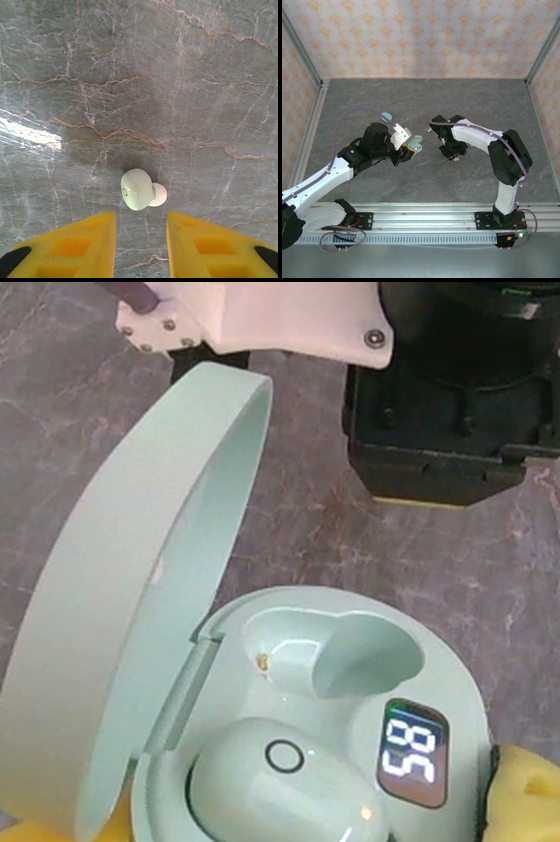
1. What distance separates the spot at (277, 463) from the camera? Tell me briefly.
334 millimeters or so.
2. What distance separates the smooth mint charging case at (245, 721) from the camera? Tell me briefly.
79 millimeters or so.
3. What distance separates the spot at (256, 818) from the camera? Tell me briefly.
71 millimeters or so.
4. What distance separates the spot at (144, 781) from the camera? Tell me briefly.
77 millimeters or so.
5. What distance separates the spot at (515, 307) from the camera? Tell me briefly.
170 millimeters or so.
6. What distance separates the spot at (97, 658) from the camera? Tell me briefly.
61 millimeters or so.
